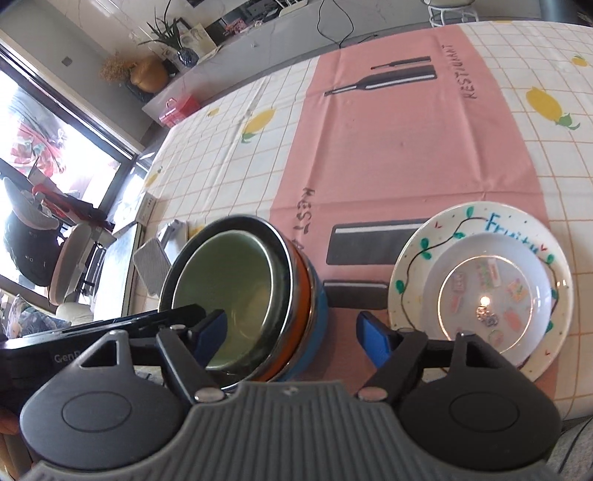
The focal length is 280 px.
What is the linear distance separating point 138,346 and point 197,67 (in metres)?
2.184

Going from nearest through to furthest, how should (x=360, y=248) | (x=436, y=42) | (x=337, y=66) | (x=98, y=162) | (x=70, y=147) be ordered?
(x=360, y=248) → (x=436, y=42) → (x=337, y=66) → (x=70, y=147) → (x=98, y=162)

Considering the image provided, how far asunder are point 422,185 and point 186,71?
2241 millimetres

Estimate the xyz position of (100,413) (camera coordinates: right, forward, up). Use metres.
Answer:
(-0.041, 0.041, -0.035)

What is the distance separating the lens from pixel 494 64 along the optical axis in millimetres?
245

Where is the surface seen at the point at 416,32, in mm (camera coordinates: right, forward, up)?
(236, 364, 412)

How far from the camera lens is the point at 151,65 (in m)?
1.734

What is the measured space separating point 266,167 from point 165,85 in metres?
2.291

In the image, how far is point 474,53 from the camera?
0.891 feet

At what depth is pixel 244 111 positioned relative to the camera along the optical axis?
507mm

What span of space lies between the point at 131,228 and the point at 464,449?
58.7cm

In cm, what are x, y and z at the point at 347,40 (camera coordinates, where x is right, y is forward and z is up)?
(32.9, 129.1, 124.5)

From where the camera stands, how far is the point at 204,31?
1522 millimetres

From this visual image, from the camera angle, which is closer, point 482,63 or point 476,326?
point 476,326

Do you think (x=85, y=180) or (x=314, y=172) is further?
(x=85, y=180)

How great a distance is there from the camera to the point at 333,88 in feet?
1.268

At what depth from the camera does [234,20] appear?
147.7 centimetres

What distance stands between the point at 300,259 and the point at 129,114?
9.283 ft

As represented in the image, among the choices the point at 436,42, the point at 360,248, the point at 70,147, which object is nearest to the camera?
the point at 360,248

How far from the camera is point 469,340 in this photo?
76mm

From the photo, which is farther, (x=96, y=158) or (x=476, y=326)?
(x=96, y=158)

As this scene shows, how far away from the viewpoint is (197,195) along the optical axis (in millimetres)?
449

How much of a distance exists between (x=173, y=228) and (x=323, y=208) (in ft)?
0.835
